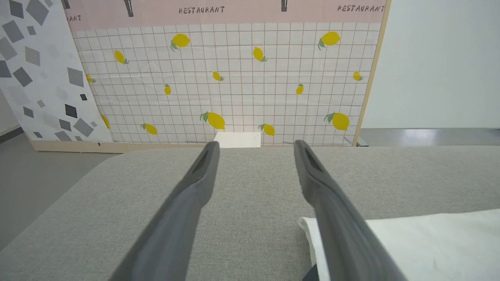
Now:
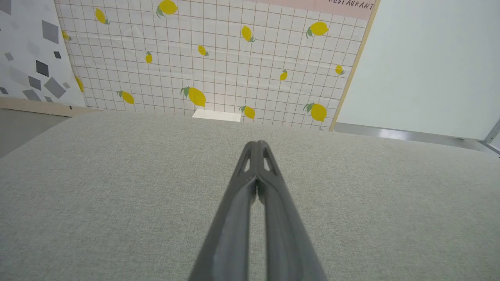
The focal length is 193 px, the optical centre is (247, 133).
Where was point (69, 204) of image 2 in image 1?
[113, 264]
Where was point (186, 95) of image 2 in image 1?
[205, 120]
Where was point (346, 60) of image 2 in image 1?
[363, 65]
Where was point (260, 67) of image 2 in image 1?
[275, 84]
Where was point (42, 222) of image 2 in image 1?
out of view
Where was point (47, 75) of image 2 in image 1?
[75, 116]
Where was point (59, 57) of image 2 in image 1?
[85, 99]
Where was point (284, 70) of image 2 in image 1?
[300, 84]
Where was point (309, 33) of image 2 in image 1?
[321, 45]
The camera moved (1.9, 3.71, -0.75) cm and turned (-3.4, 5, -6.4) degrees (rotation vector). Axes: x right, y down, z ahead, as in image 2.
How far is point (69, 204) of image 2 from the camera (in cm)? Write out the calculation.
Match in image 1: (113, 264)
Lens distortion: too large to triangulate
Depth by eye ~ 21.6 cm
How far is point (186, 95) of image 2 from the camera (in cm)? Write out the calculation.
Match in image 1: (205, 120)
Lens distortion: small
Without the rotation = (205, 120) rotated by (3.4, -5, 6.4) degrees = (189, 102)
Shift in y = 102 - 95 = 7 px, too small to triangulate
Depth by eye ~ 93.3 cm
